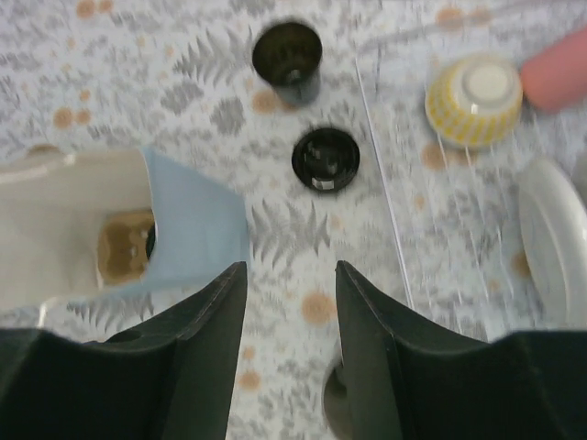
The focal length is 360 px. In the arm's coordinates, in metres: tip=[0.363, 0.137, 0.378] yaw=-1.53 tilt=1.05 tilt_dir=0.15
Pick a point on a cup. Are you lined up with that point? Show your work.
Cup: at (288, 49)
Spot straight below the gripper: (343, 280)
Error right in the image ≈ -0.058 m
Error up in the image ≈ 0.295 m
Image right, in the arm's axes = (cos(yaw), sin(yaw)) = (cos(-1.53), sin(-1.53)) = (0.041, -0.999)
Image up, in the arm's axes = (-sin(yaw), cos(yaw)) = (0.999, 0.041)
Move = error right * image right + error up * image up = -0.058 * (0.041, -0.999) + 0.295 * (0.999, 0.041) = (0.292, 0.070) m
Goal = tip + move = (0.363, 0.137) + (0.292, 0.070) = (0.655, 0.207) m
Distance to move = sqrt(0.292^2 + 0.070^2) = 0.300 m
Lined up (within 0.02 m)? 0.300 >= 0.02, so no
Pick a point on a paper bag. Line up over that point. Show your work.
Paper bag: at (64, 202)
Spot straight below the gripper: (343, 280)
Error right in the image ≈ -0.307 m
Error up in the image ≈ 0.087 m
Image right, in the arm's axes = (cos(yaw), sin(yaw)) = (cos(-1.53), sin(-1.53)) = (0.041, -0.999)
Image up, in the arm's axes = (-sin(yaw), cos(yaw)) = (0.999, 0.041)
Move = error right * image right + error up * image up = -0.307 * (0.041, -0.999) + 0.087 * (0.999, 0.041) = (0.074, 0.310) m
Goal = tip + move = (0.363, 0.137) + (0.074, 0.310) = (0.437, 0.447) m
Distance to move = sqrt(0.074^2 + 0.310^2) = 0.319 m
Lined up to begin with (within 0.02 m)? 0.319 >= 0.02, so no
